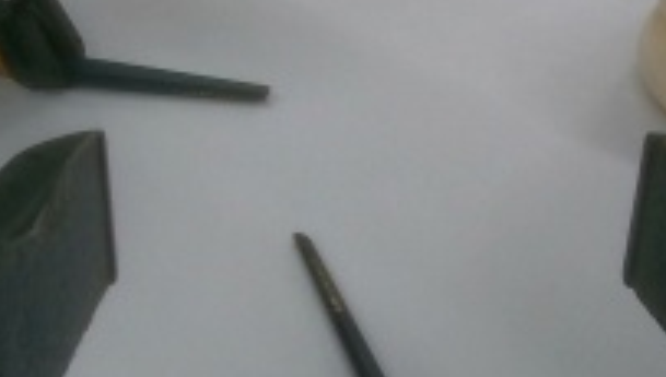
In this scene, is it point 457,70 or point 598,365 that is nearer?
point 598,365

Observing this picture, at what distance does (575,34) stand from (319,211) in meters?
0.160

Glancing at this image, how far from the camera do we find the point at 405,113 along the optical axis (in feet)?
0.982

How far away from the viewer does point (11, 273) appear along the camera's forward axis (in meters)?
0.069

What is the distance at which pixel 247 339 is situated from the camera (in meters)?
0.225

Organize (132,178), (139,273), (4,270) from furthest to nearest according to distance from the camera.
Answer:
(132,178) → (139,273) → (4,270)

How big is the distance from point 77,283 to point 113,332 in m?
0.151

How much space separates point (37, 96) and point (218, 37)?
0.090m

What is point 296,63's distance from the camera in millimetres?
327

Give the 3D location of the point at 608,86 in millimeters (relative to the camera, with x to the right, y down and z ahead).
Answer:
(116, -43, 303)

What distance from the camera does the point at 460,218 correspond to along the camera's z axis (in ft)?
0.841

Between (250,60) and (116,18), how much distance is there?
0.087m

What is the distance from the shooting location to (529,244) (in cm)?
24.6

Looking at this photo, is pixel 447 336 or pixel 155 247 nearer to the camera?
pixel 447 336

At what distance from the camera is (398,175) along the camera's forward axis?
0.896 feet

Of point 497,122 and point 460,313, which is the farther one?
point 497,122

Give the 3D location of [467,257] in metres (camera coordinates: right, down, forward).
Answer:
(0.044, 0.022, 0.244)

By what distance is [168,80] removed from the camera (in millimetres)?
314

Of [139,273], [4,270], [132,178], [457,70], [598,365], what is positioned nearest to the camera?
[4,270]

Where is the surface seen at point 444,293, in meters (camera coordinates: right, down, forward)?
(0.035, 0.033, 0.233)

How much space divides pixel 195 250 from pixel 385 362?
0.078 metres

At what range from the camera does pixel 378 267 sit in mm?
243

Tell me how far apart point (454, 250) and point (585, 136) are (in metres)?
0.080
